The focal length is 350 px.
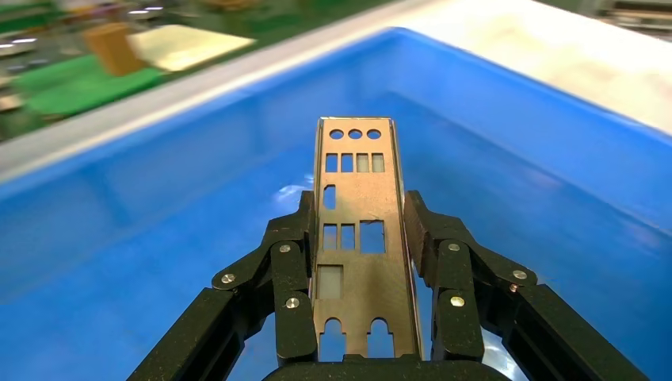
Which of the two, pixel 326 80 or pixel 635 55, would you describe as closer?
pixel 326 80

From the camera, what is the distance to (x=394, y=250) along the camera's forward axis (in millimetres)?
156

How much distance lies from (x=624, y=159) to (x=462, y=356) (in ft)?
0.928

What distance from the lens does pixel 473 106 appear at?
0.335 metres

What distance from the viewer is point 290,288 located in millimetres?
100

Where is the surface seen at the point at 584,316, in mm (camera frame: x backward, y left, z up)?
(-226, -164, -80)

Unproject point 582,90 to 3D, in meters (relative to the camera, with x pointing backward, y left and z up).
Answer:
(-0.449, -0.323, 0.138)

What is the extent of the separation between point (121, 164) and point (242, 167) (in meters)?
0.094

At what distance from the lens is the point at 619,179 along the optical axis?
0.280 m

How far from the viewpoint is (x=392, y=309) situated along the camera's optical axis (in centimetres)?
14.0

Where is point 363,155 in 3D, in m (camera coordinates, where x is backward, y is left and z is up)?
(-0.193, -0.015, 0.022)

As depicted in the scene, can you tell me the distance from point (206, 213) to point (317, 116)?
137 millimetres

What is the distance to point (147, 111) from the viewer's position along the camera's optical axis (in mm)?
346

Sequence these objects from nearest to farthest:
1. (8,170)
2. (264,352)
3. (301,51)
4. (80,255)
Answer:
(264,352), (80,255), (8,170), (301,51)

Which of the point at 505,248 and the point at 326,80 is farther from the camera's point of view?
the point at 326,80

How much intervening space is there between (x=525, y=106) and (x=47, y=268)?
0.387 metres

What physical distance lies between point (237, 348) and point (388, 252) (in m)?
0.076

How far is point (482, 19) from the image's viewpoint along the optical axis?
1.869 ft

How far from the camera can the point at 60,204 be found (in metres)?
0.212

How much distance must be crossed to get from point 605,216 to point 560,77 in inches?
10.46

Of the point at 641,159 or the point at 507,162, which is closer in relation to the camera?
the point at 641,159

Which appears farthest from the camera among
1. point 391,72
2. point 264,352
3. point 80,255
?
point 391,72

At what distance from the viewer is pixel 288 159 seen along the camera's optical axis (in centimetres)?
31.6
